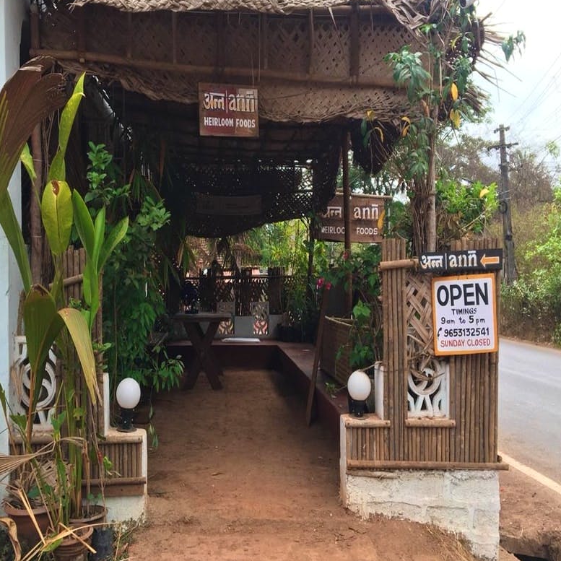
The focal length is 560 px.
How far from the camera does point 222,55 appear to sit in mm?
3692

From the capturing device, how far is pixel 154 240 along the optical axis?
3.47 m

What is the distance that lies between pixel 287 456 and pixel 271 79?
2778 mm

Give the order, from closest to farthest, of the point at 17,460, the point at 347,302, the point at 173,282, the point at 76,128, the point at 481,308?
the point at 17,460, the point at 481,308, the point at 76,128, the point at 347,302, the point at 173,282

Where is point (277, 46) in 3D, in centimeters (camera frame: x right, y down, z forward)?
(-2, -158, 377)

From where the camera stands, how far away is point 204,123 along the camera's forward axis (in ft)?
11.9

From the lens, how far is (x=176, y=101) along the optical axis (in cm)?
366

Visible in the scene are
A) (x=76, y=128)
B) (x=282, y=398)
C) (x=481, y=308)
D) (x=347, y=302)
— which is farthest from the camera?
(x=282, y=398)

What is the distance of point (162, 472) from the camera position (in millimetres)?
3995

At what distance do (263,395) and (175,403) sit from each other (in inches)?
41.9

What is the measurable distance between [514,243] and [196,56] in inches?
790

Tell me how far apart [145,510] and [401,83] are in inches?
117

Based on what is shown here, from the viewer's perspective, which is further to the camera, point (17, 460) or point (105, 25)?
point (105, 25)

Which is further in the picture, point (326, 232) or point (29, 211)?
point (326, 232)

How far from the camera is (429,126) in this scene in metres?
3.46

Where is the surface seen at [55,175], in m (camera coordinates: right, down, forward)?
(-1.06, -0.49, 2.58)

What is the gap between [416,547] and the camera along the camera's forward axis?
3231 mm

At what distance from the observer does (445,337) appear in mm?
3380

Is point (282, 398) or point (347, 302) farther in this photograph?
point (282, 398)

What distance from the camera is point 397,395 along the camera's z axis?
134 inches

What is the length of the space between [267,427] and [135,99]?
3.09 metres

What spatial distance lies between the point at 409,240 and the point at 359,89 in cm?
108

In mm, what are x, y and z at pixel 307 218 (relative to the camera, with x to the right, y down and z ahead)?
(384, -877, 7957)
